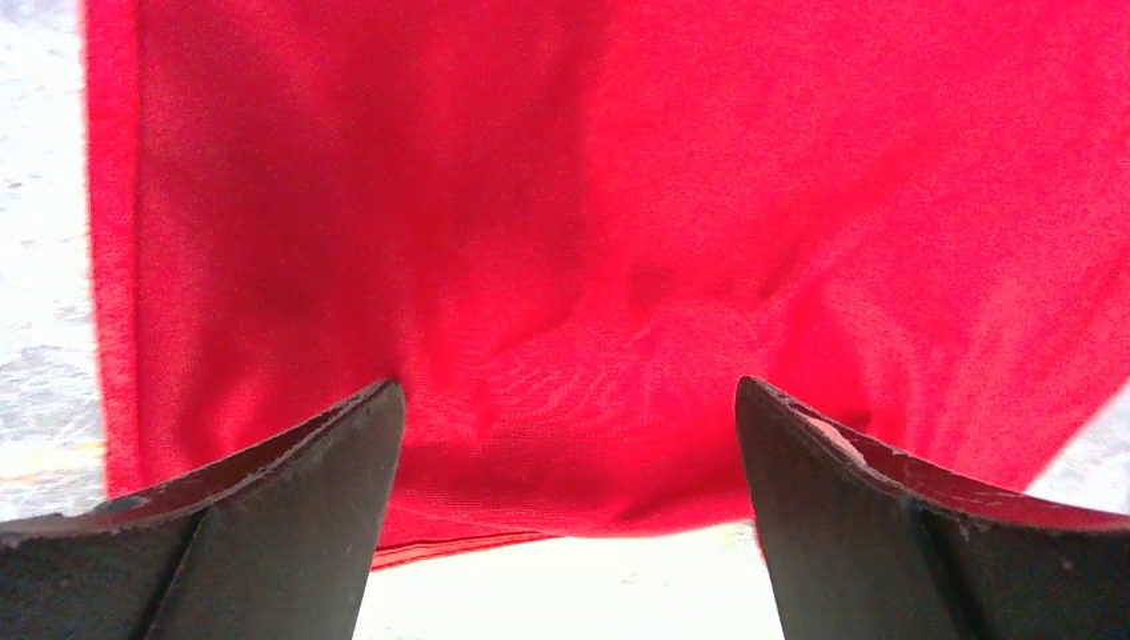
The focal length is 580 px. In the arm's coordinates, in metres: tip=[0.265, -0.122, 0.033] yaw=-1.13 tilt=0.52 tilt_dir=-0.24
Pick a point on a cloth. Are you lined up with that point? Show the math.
Cloth: at (559, 210)
Spot straight below the gripper: (536, 345)
Offset right in the image: about 0.007 m
Offset up in the image: about 0.041 m
Image right, in the arm's axes = (cos(yaw), sin(yaw)) = (cos(-1.13), sin(-1.13)) = (0.427, -0.904)
Image up, in the arm's axes = (-sin(yaw), cos(yaw)) = (0.904, 0.427)
Move = offset right * image right + offset up * image up = 0.007 * (0.427, -0.904) + 0.041 * (0.904, 0.427) = (0.040, 0.011) m
Goal = tip + move = (0.265, -0.122) + (0.040, 0.011) = (0.305, -0.111) m
Length of the move = sqrt(0.040^2 + 0.011^2) = 0.041 m
Lined up (within 0.02 m)? 0.041 >= 0.02, so no
